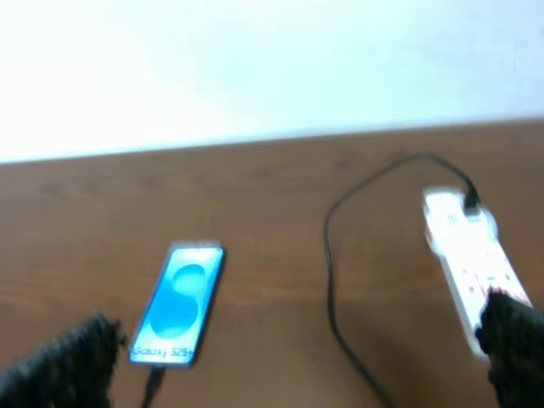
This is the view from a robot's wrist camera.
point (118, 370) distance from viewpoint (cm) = 38
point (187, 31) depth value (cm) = 57
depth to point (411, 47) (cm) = 55
